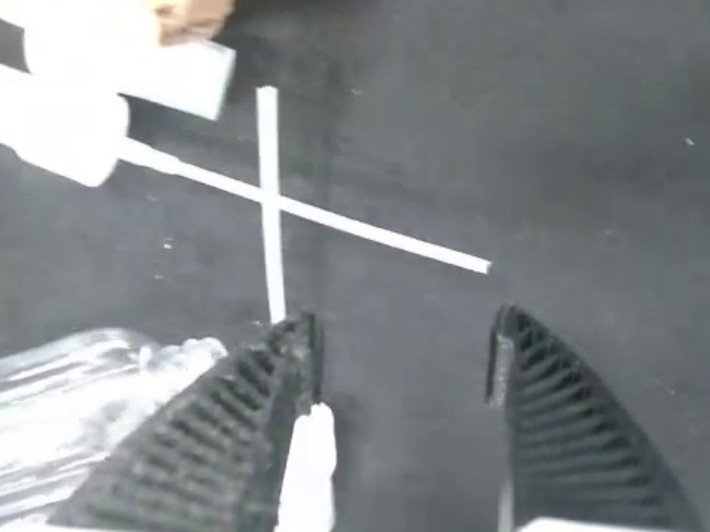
Along the optical axis, point (284, 237) is offset behind point (510, 5) by 2.7 cm.
Along the optical axis, point (123, 300) is offset behind point (528, 322) by 7.6 cm.
Along the optical axis, point (463, 170) is offset behind point (182, 468) by 8.5 cm.
In this image, the depth of point (363, 234) is roughly 18.7 cm.
A straight line from point (510, 5) to point (463, 170) would be 4.3 cm long.
Between point (123, 300) and point (182, 468), the distance is 11.6 cm.
